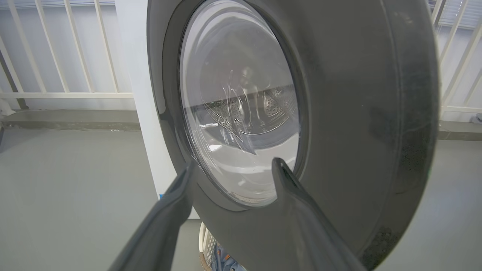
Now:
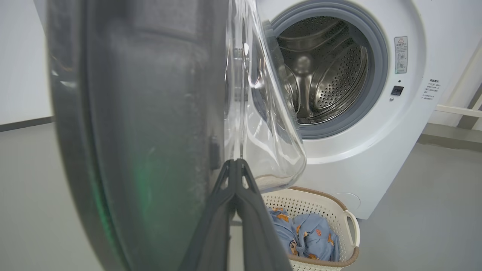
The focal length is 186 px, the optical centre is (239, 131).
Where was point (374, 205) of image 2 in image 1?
hidden
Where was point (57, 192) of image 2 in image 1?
out of view
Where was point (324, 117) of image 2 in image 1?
[272, 126]
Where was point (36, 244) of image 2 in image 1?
out of view
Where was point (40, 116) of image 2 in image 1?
out of view
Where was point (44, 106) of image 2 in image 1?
out of view
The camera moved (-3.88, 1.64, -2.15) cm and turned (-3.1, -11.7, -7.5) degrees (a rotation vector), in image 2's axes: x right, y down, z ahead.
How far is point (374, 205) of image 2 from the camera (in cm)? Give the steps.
In image 1: hidden, so can't triangulate
Estimated depth ≈ 58.6 cm
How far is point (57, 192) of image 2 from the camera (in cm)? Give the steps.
In image 1: out of view, so can't triangulate
Estimated depth ≈ 65.2 cm
